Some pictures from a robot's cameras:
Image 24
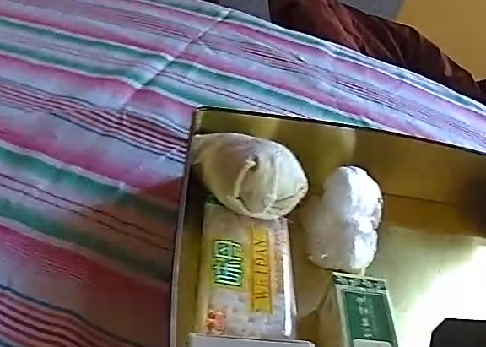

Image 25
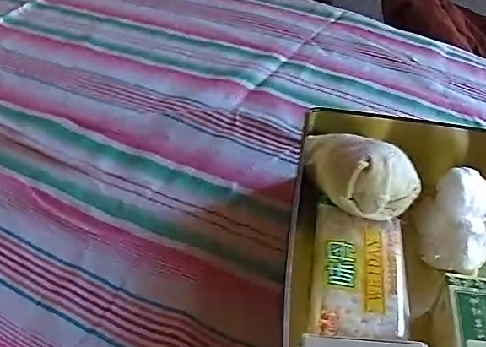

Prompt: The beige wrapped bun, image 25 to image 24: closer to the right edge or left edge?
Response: left edge

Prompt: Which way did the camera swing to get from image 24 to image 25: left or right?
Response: left

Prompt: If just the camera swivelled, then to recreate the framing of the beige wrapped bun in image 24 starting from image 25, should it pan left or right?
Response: right

